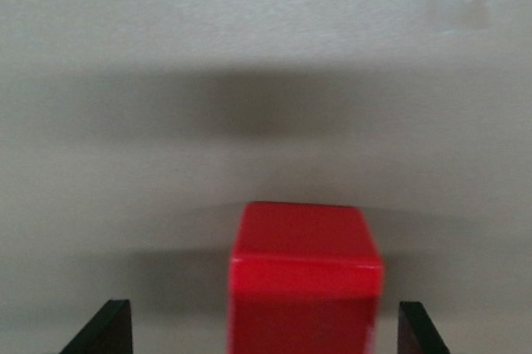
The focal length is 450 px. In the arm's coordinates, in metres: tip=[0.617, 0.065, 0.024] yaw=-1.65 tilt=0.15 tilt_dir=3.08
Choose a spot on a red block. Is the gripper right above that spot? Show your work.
Red block: at (305, 272)
Spot straight below the gripper: (266, 311)
Gap right in the picture ≈ 0.014 m
Gap up in the picture ≈ 0.021 m
Picture right, in the arm's axes = (cos(yaw), sin(yaw)) = (cos(-1.65), sin(-1.65)) = (-0.079, -0.997)
Picture up, in the arm's axes = (-sin(yaw), cos(yaw)) = (0.997, -0.079)
Move = gap right · picture right + gap up · picture up = 0.014 · (-0.079, -0.997) + 0.021 · (0.997, -0.079) = (0.020, -0.016) m
New position = tip + move = (0.617, 0.065) + (0.020, -0.016) = (0.637, 0.049) m
Distance to move = √(0.020² + (-0.016)²) = 0.026 m
Lined up (within 0.02 m)? 0.026 ≥ 0.02, so no
